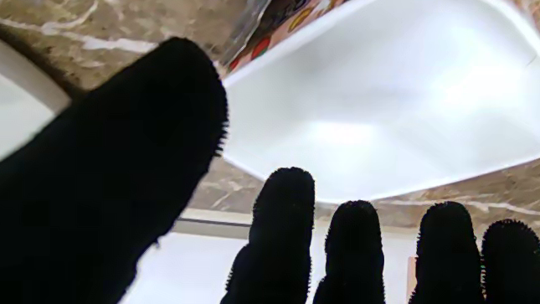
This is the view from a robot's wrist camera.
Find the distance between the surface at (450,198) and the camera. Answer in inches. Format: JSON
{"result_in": 15}

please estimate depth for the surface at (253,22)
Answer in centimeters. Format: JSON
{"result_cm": 25}

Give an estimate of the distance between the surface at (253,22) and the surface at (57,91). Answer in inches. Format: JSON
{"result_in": 5}

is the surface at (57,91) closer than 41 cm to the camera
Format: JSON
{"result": true}

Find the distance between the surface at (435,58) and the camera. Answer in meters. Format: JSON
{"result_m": 0.22}

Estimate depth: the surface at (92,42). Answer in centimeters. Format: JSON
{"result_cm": 29}

